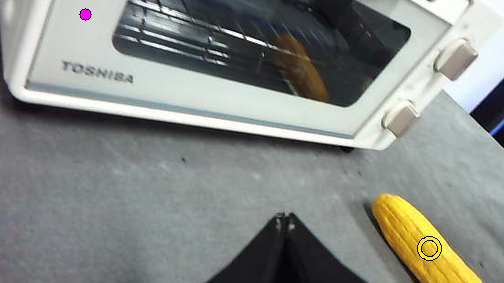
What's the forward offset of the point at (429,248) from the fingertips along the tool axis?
7.7 inches
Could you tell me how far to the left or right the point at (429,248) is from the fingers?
right: 4.8 inches
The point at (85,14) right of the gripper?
no
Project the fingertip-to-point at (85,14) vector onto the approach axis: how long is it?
4.7 inches
